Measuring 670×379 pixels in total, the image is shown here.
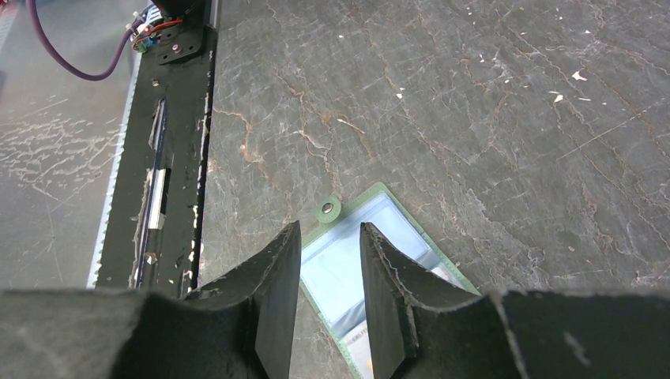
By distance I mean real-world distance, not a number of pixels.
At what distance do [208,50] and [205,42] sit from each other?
0.016m

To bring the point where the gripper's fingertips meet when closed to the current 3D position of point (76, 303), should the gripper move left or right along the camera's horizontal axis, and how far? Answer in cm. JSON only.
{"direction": "left", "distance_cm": 2.4}

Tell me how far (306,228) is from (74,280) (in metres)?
0.260

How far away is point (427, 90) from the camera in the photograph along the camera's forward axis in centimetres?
31.3

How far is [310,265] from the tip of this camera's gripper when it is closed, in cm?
13.0

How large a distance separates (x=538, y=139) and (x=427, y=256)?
0.128m

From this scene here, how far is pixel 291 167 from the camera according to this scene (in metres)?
0.326

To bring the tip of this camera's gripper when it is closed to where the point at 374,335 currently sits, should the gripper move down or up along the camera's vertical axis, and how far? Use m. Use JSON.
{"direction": "down", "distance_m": 0.027}

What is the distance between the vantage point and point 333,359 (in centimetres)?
24.9

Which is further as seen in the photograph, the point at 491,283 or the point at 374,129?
the point at 374,129

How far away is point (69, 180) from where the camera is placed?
41.6 cm

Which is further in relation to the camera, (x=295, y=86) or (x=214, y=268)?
(x=295, y=86)

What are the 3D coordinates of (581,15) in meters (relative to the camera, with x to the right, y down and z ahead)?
(0.215, -0.152, 0.293)

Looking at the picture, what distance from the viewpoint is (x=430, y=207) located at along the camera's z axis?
0.886 ft

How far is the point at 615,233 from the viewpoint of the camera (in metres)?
0.225

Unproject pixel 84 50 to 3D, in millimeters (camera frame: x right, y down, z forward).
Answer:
(-387, -218, 527)

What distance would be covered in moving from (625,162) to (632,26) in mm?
124

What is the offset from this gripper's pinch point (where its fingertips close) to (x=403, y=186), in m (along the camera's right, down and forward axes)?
(0.060, -0.020, 0.135)

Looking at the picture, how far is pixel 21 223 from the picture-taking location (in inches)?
16.29

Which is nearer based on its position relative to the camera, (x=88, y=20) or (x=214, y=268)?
(x=214, y=268)

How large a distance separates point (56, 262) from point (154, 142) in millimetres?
167

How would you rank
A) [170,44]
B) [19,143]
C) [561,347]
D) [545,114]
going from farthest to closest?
[19,143] → [170,44] → [545,114] → [561,347]

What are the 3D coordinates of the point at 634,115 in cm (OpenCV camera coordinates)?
(22.2, -5.5, 24.9)

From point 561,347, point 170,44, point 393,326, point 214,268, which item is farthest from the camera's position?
point 170,44

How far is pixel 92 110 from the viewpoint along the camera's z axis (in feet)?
1.509

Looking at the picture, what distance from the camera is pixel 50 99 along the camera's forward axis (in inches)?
19.84
